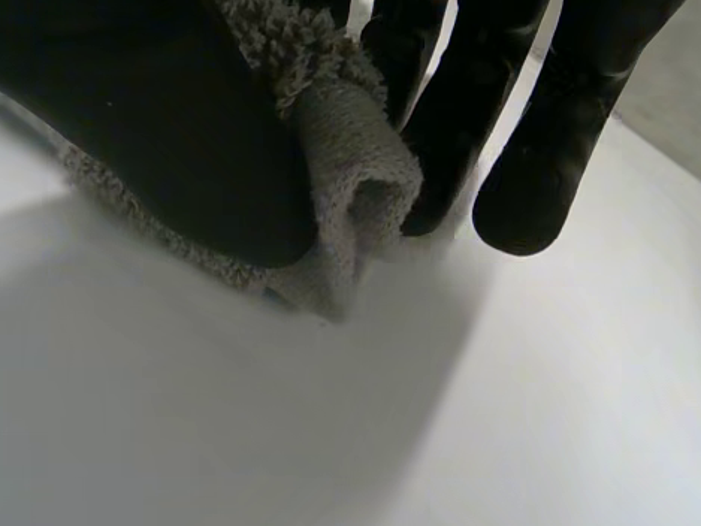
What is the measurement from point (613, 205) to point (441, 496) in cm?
25.0

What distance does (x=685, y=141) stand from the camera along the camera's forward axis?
55.4cm

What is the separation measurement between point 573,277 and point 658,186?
267 mm

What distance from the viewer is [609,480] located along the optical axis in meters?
0.15

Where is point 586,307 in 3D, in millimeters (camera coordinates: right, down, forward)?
(82, 15, 207)

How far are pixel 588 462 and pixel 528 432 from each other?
0.02m

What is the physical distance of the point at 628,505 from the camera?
0.15 m

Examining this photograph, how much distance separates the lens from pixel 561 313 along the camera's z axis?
19.5 centimetres

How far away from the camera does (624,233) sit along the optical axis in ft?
0.97

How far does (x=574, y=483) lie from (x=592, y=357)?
0.172 feet

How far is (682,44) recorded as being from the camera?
52.4cm

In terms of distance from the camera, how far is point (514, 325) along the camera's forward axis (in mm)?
176

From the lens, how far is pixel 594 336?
196mm

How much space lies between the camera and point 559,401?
16.4 cm

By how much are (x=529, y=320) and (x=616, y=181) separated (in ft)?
0.76

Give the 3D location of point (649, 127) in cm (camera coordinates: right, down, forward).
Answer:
(28.1, -12.7, 56.0)

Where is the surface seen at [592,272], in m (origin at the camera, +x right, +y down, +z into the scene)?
(0.094, 0.004, 0.231)

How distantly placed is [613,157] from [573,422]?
0.31m
